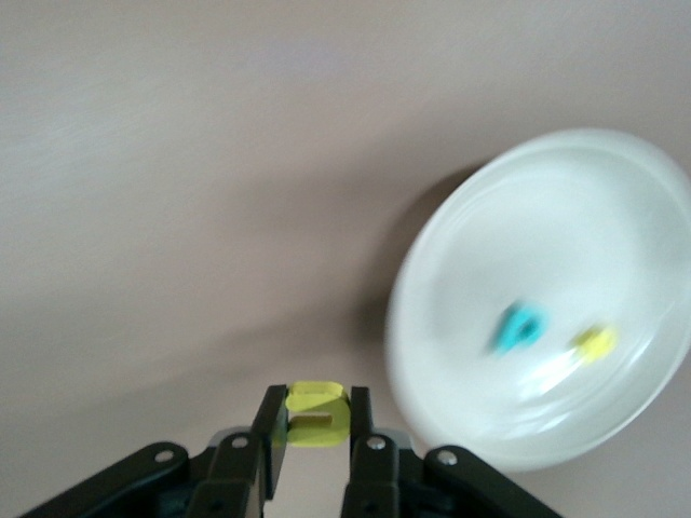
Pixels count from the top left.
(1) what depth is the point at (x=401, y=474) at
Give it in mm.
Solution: It's 110 mm away.
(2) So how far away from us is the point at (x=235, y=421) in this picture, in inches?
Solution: Depth: 9.5 in.
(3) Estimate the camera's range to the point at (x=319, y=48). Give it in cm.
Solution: That's 20.3 cm.
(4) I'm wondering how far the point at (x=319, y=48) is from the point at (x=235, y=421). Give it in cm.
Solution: approx 20.8 cm
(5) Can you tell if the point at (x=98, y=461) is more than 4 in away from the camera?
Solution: Yep.
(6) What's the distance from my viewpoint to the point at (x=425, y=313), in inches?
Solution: About 9.3 in.
